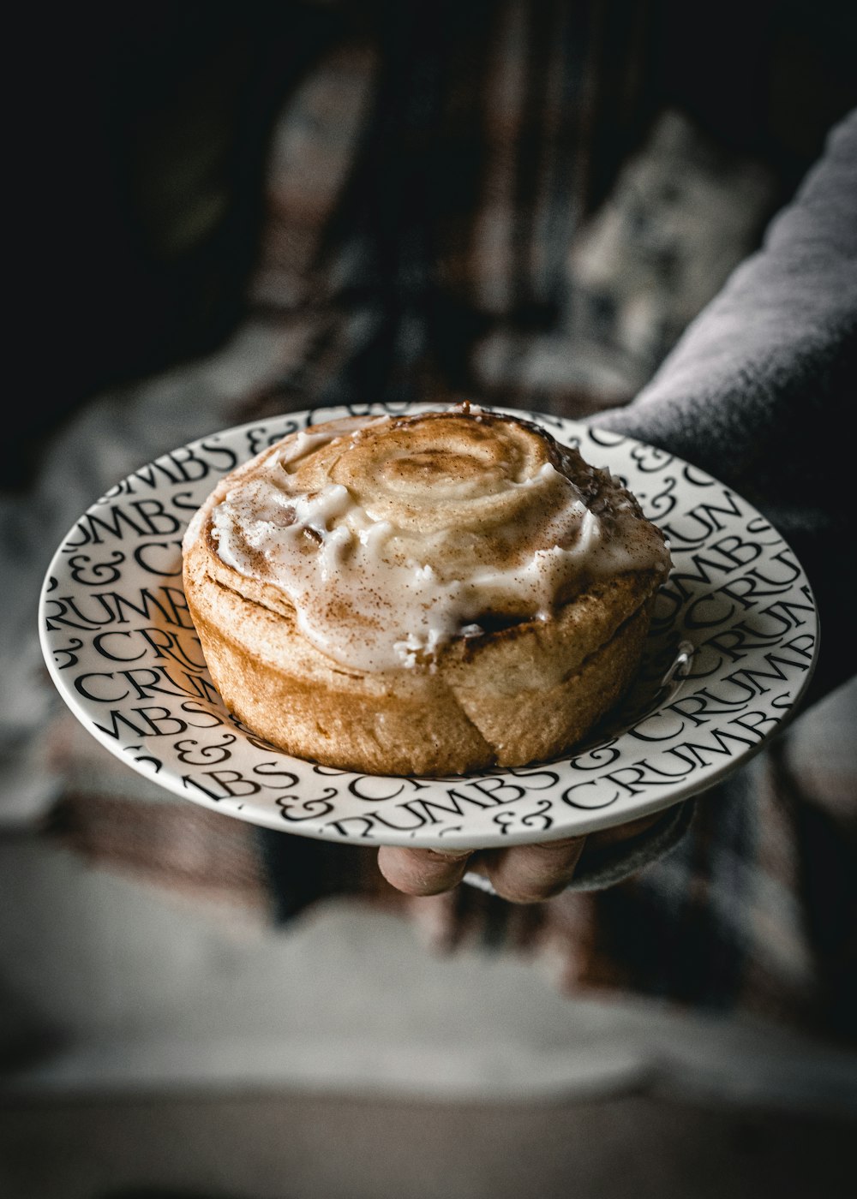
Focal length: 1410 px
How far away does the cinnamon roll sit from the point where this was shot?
about 347 mm
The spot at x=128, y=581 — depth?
about 389 mm
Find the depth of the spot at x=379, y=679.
about 344 mm
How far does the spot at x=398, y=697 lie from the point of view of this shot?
about 343 mm
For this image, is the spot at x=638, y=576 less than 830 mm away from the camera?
yes
